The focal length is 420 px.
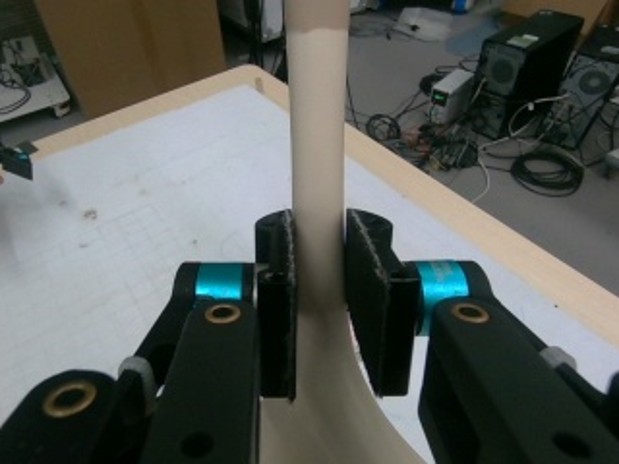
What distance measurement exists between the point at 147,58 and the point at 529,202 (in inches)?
65.82

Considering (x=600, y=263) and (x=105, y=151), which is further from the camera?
(x=600, y=263)

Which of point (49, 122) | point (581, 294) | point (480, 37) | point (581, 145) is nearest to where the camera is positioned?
point (581, 294)

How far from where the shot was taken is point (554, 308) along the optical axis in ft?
1.376

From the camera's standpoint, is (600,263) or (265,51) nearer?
(600,263)

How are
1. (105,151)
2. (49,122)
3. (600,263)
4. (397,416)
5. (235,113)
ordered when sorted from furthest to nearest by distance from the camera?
1. (49,122)
2. (600,263)
3. (235,113)
4. (105,151)
5. (397,416)

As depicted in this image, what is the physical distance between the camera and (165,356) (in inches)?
2.70

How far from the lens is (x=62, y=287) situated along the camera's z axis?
0.443m

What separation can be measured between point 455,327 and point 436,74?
2259 mm

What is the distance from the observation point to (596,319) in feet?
1.383

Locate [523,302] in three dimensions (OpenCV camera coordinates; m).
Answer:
(0.206, 0.069, 0.424)

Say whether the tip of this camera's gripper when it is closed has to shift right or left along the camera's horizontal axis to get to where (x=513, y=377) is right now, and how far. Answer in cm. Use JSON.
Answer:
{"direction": "right", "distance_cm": 2.6}

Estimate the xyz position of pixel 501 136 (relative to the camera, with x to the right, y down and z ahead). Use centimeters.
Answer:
(74.3, -37.3, 169.2)

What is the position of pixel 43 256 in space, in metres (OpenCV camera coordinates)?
(-0.317, 0.029, 0.476)

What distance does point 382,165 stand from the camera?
0.602m

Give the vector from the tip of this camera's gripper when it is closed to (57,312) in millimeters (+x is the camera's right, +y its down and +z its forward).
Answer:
(-265, 78, 308)

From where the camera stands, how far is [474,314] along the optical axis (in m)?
0.069

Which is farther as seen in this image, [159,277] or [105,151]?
[105,151]

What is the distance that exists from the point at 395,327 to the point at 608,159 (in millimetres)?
1782

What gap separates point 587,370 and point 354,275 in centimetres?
37.6

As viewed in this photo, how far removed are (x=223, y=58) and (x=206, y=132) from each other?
158.8cm

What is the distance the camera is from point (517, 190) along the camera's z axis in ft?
4.989

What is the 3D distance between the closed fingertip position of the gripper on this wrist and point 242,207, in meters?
0.423

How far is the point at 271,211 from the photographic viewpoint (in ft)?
1.708

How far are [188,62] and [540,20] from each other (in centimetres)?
147.5

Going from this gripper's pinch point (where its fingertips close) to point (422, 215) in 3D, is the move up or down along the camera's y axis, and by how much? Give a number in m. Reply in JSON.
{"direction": "up", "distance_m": 0.026}

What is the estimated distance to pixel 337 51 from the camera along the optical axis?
0.090 meters
